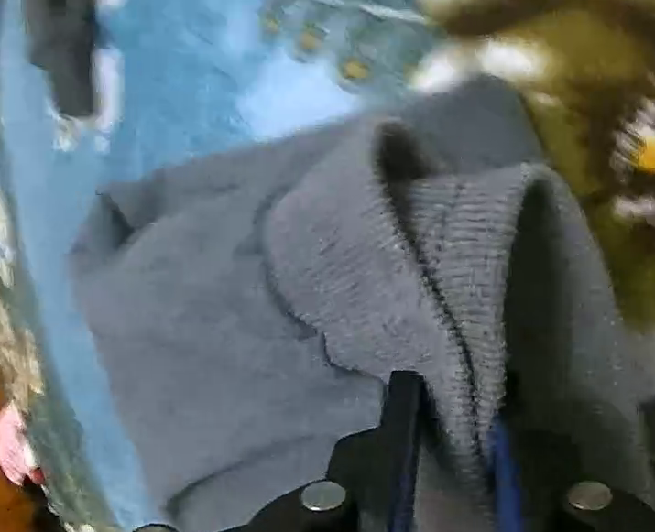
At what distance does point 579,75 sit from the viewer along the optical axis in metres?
0.13

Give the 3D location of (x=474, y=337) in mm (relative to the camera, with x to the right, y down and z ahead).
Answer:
(28, 14, 105)

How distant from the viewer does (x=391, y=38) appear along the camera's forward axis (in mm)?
174

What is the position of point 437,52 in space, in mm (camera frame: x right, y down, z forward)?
(32, -65, 162)

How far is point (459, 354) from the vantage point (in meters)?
0.10

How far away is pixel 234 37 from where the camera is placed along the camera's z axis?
23.7 centimetres

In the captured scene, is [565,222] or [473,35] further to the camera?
[473,35]

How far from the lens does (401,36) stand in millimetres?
171

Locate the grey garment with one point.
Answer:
(342, 273)

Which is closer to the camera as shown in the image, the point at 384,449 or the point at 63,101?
the point at 384,449

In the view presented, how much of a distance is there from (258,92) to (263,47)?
1.9 cm

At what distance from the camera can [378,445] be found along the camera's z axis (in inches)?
3.75

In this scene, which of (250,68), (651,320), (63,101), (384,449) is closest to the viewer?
(384,449)

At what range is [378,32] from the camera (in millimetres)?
178

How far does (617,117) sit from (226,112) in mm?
172

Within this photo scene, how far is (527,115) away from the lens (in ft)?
0.47

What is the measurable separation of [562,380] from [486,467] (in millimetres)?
30
